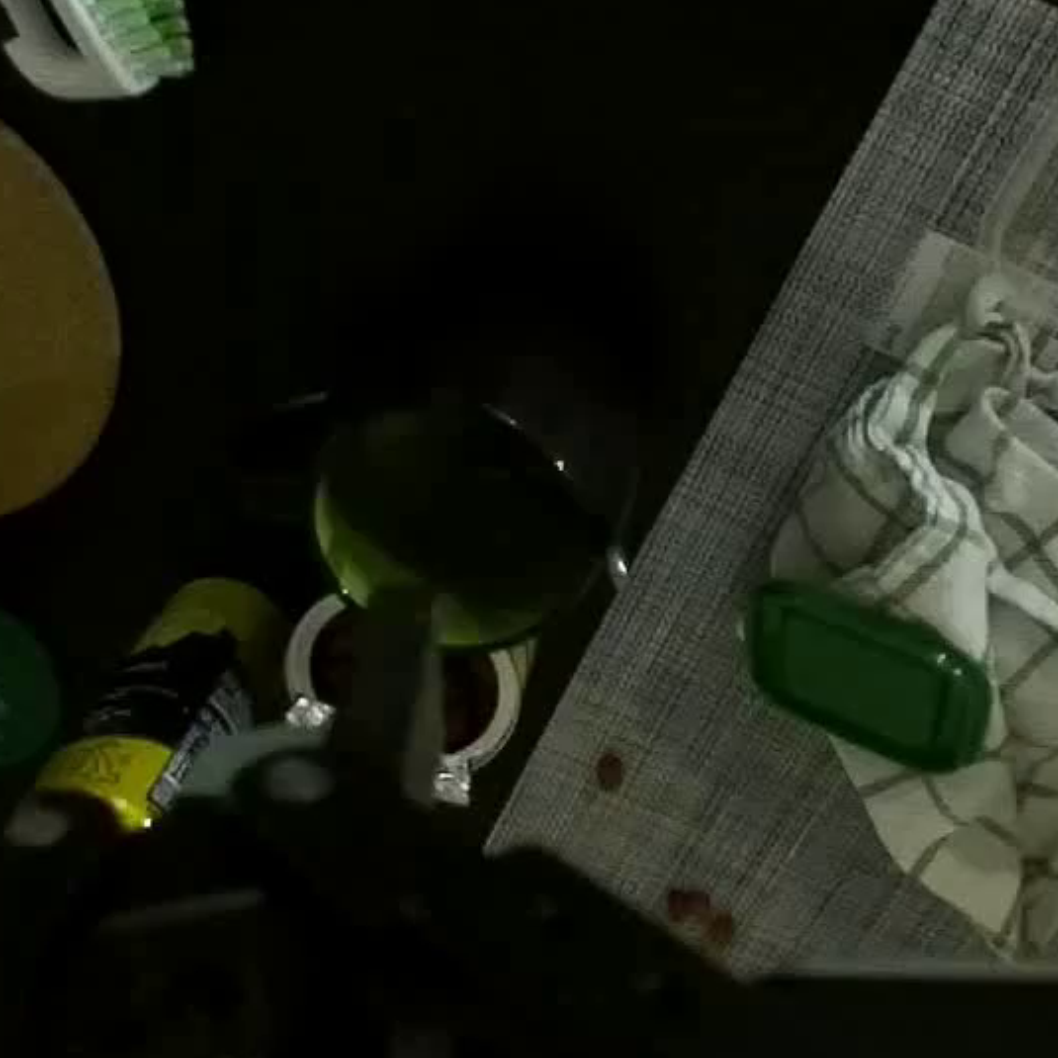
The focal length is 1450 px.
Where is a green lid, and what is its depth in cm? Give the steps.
Position in the image: (863, 673)
Opposite edges: (747, 623), (985, 725)
Size in the image = sqrt((985 - 747)^2 + (725 - 623)^2) = 259 px
Actual size ≈ 8.7 cm
Distance = focal length * actual size / size in the image = 1450 * 8.7 / 259 = 48.7 cm
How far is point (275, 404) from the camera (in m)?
0.539
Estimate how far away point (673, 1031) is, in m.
0.082
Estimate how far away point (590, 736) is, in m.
0.589
